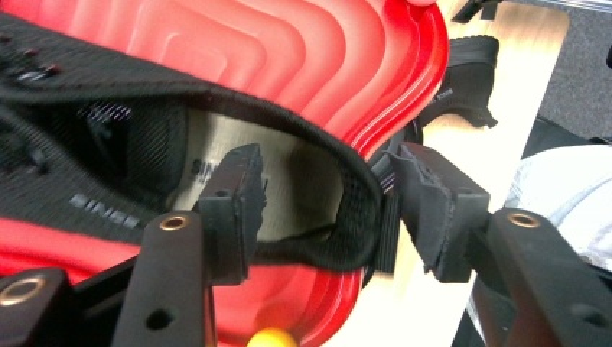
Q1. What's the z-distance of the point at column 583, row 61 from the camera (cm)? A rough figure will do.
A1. 104

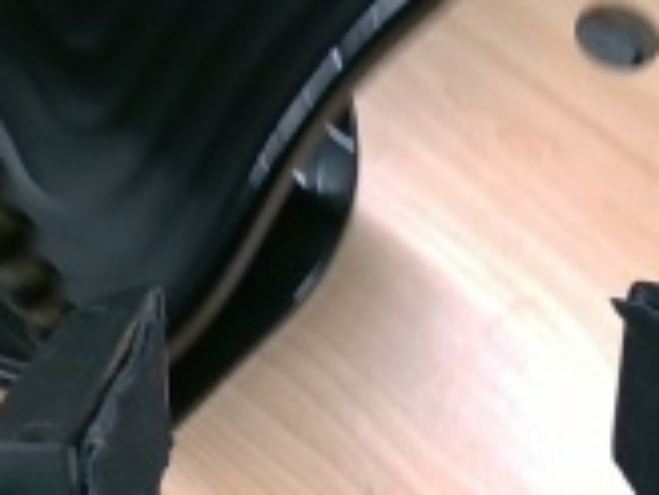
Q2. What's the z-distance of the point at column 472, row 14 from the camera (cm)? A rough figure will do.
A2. 51

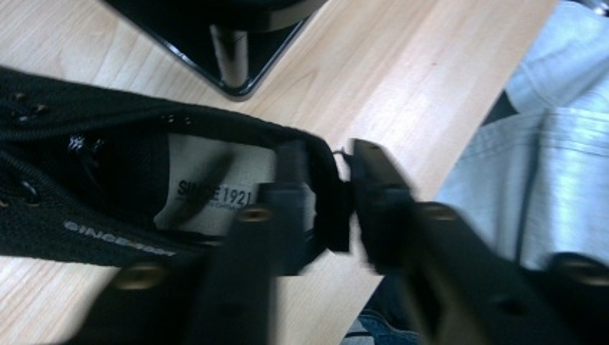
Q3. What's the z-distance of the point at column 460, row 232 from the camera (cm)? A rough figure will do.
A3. 7

